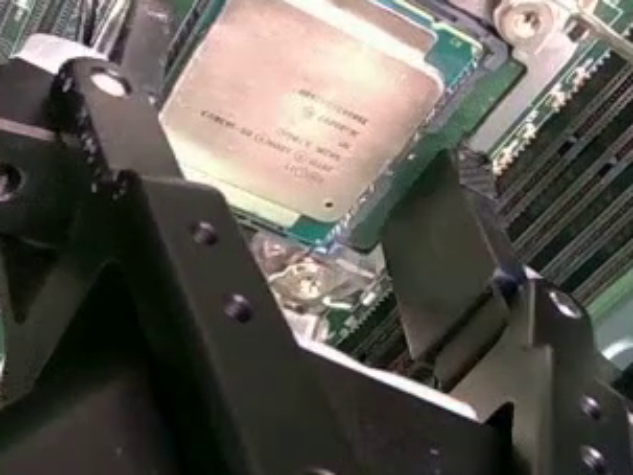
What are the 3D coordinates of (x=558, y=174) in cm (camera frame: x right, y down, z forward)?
(4.7, -1.3, 16.7)

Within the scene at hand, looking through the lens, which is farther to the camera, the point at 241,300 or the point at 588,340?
the point at 588,340

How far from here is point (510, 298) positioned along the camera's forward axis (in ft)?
0.408

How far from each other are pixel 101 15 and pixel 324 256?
2.65 inches

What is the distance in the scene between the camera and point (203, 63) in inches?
5.47

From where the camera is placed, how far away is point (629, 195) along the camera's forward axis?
171mm

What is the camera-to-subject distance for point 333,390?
0.289 feet

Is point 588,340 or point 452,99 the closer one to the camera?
point 588,340

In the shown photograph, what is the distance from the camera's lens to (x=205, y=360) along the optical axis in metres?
0.072

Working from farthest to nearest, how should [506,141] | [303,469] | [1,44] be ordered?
[506,141]
[1,44]
[303,469]

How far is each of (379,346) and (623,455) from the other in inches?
4.08

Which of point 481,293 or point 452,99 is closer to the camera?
point 481,293

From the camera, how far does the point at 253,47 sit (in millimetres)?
138

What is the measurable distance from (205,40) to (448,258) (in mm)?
54

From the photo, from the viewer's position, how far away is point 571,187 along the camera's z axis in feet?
0.554

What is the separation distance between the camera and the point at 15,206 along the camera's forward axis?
0.335ft

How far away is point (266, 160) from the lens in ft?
0.501

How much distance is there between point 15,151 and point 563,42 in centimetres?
9.7

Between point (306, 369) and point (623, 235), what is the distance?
120 mm

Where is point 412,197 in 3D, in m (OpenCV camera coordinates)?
(0.018, -0.008, 0.157)

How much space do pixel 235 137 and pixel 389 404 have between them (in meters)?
0.071

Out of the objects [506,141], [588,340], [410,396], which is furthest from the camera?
[506,141]

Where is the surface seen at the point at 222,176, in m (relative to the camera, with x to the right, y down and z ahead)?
(-0.018, -0.011, 0.155)
